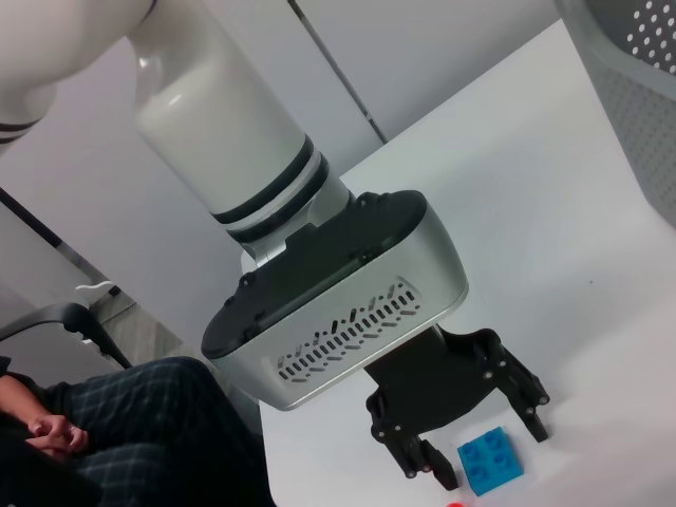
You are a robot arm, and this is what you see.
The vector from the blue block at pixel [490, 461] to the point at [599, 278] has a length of 151 mm.
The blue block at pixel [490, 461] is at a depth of 385 mm.
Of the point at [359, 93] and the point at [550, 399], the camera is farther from the point at [359, 93].
